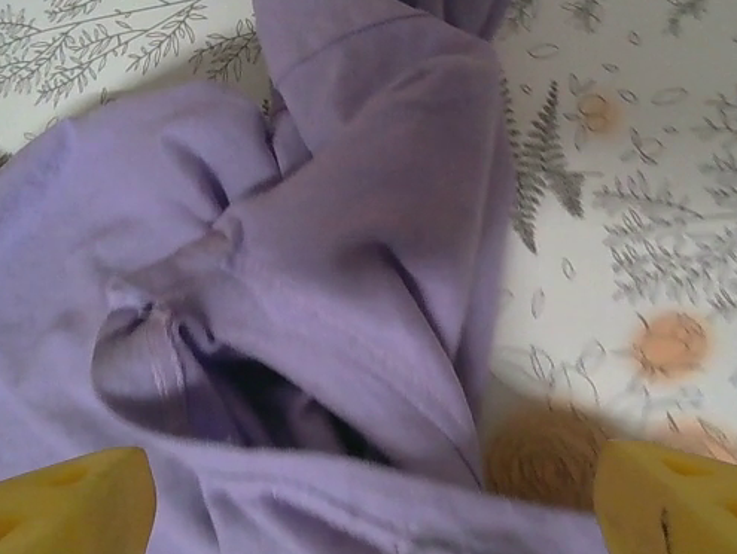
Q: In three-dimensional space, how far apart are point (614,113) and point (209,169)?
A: It comes to 0.137 metres.
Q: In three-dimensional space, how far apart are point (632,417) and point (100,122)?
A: It comes to 0.223 metres.
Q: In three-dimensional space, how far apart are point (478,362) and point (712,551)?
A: It comes to 0.125 metres.
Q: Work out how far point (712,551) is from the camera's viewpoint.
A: I'd say 0.066 metres.
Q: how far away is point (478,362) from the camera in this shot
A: About 0.192 metres.
